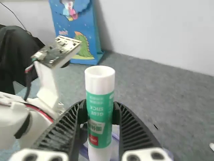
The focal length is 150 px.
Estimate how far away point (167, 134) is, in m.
0.356
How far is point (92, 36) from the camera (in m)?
0.565
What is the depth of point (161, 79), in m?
0.483
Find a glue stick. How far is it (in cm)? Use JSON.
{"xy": [99, 107], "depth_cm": 11.4}
